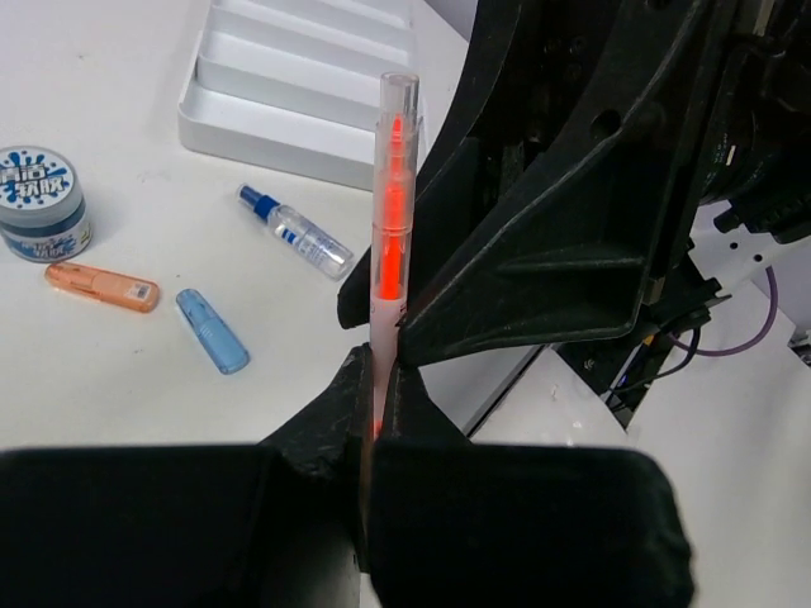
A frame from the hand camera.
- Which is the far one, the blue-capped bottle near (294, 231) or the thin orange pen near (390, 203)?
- From the camera's viewpoint, the farther of the blue-capped bottle near (294, 231) and the thin orange pen near (390, 203) is the blue-capped bottle.
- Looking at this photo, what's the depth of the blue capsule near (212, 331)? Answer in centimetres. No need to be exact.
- The z-distance from the camera to the blue capsule near (212, 331) is 42 centimetres.
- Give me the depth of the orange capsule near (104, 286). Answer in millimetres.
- Relative to the camera, the orange capsule near (104, 286) sits at a depth of 407 millimetres.
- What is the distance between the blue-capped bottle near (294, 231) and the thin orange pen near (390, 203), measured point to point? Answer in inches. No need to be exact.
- The 3D distance between the blue-capped bottle near (294, 231) and the thin orange pen near (390, 203) comes to 15 inches.
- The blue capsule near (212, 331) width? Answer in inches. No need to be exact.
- A grasp on the blue capsule near (212, 331) requires a jaw opening of about 1 inch.
